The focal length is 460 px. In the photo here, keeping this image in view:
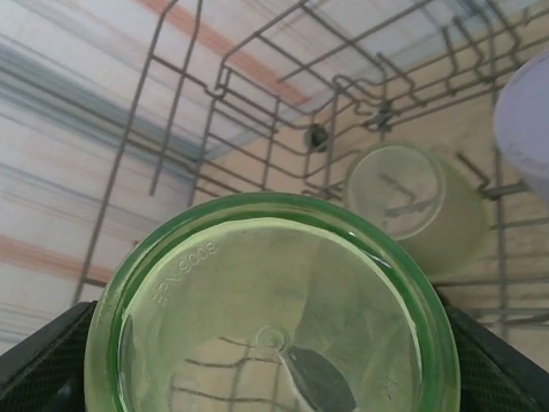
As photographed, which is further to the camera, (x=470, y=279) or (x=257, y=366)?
(x=470, y=279)

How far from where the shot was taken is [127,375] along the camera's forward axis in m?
0.083

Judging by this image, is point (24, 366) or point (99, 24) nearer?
point (24, 366)

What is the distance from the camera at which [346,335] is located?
3.54 inches

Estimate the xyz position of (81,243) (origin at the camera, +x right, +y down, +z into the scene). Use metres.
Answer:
(-0.311, 0.059, 0.732)

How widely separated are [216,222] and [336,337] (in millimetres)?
33

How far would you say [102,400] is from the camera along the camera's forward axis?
7.8 cm

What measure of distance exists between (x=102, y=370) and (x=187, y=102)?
68.1 centimetres

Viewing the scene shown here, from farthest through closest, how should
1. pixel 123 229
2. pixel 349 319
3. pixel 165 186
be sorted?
pixel 165 186 > pixel 123 229 > pixel 349 319

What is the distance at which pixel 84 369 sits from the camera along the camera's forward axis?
80mm

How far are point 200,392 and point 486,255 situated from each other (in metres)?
0.327

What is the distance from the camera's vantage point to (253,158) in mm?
692

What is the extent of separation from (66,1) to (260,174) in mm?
339

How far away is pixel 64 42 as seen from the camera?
0.626 metres

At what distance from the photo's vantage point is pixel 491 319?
34.3cm

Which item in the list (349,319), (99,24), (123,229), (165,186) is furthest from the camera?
(165,186)

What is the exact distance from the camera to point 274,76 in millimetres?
627

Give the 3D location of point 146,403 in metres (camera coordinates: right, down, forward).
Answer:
(-0.023, 0.035, 0.083)

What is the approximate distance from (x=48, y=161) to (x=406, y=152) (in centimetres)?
63.8

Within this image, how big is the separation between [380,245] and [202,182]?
72.2cm

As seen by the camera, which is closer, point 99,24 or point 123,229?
point 99,24

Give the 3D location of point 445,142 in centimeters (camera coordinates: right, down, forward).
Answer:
(16.0, -6.0, 43.1)

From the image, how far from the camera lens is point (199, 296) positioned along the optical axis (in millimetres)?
93
